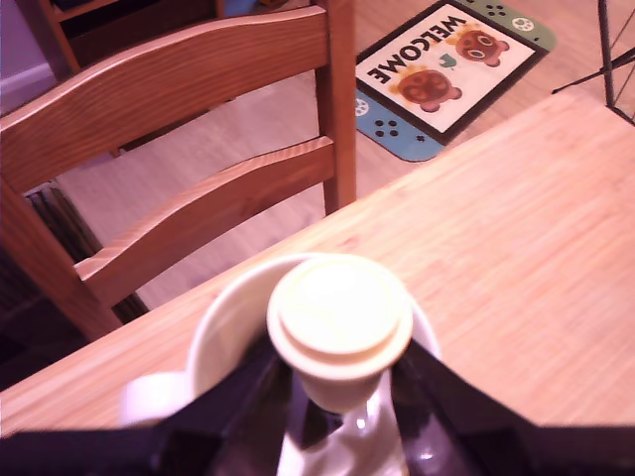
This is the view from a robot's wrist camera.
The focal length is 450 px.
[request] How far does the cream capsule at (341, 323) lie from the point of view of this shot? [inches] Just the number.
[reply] 3.7
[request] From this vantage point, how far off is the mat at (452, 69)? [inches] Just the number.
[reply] 57.2
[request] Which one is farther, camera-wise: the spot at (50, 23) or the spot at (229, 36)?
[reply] spot at (50, 23)
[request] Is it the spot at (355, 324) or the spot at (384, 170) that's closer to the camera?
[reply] spot at (355, 324)
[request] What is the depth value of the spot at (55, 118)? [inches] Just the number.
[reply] 11.6
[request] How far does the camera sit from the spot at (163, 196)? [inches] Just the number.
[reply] 45.5
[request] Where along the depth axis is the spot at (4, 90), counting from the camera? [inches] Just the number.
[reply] 46.9
